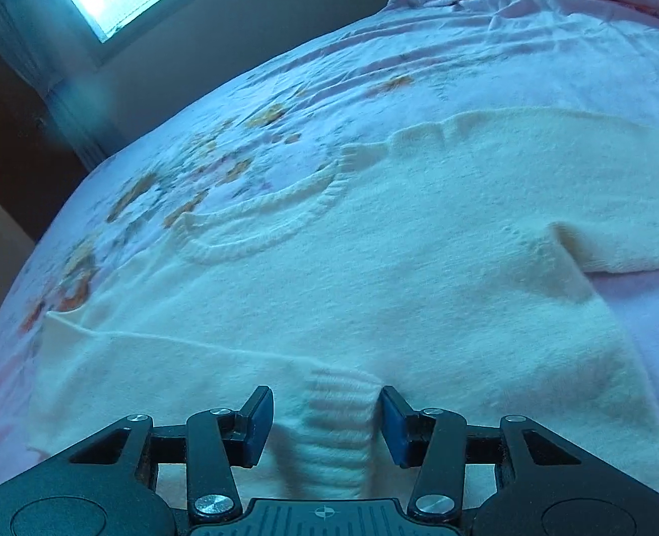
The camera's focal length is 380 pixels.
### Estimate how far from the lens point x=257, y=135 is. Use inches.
18.2 in

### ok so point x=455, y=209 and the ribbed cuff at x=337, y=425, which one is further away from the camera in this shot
point x=455, y=209

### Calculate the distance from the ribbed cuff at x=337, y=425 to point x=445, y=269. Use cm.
9.7 cm

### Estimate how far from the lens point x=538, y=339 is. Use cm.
13.4 cm

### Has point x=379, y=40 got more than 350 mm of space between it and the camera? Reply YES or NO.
YES

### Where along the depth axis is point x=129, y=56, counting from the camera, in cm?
145.8 cm

